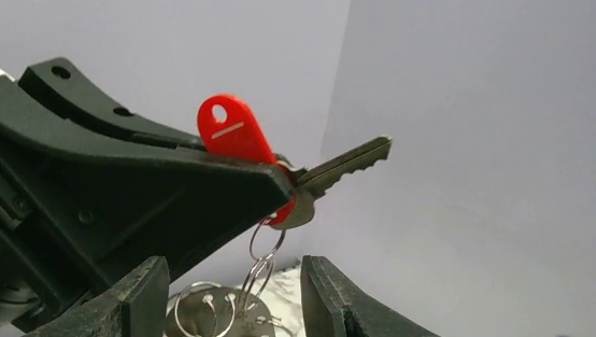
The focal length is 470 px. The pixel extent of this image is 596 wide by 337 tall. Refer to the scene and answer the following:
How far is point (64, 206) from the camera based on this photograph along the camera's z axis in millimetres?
167

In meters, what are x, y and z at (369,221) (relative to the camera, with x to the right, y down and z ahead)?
(0.133, 0.101, 0.895)

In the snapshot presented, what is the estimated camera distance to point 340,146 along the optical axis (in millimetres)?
926

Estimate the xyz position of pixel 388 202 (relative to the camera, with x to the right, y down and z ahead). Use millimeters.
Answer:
(162, 63, 857)

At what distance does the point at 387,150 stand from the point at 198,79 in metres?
0.614

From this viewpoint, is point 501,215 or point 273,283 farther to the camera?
point 273,283

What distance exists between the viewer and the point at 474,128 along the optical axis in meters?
0.730

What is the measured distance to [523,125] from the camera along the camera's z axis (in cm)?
67.8

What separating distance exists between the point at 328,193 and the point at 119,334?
88.1cm

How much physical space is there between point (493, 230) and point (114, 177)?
2.209 feet

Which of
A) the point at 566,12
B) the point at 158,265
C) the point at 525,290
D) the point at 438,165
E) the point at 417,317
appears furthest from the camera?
the point at 417,317

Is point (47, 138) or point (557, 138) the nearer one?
point (47, 138)

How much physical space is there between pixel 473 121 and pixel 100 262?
0.662 m

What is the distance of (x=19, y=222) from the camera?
0.528 feet

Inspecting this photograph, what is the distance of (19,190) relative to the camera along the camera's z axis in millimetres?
161

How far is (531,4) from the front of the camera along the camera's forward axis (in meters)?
0.655

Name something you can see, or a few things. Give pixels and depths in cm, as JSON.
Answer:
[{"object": "red-headed key", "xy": [235, 129], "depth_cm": 15.1}]

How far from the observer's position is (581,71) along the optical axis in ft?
2.040
